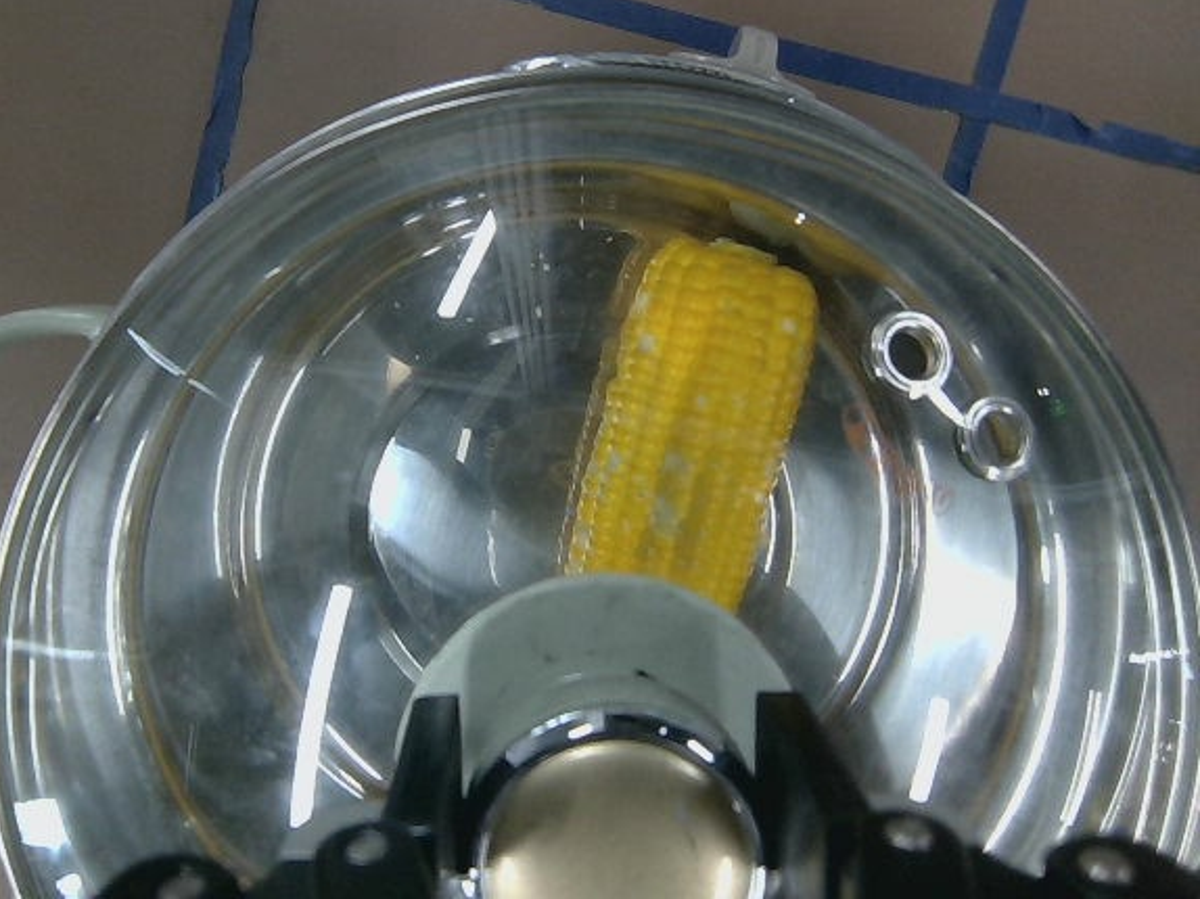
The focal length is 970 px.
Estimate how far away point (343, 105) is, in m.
0.32
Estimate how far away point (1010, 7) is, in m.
0.32
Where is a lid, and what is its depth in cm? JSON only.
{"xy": [306, 458], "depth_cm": 27.2}
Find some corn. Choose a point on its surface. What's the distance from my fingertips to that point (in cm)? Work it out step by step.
Where the fingertips would meet: pixel (606, 747), depth ≈ 16.0 cm
Corn: pixel (701, 402), depth ≈ 23.2 cm
Ahead = object depth − fingertip depth = 23.2 − 16.0 = 7.2 cm
Right of the fingertips ≈ 2.8 cm
Down from the fingertips ≈ -5.6 cm
Distance = √(ahead² + right² + down²) = √(7.2² + 2.8² + (-5.6)²) = 9.5 cm
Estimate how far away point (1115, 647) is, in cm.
21.1
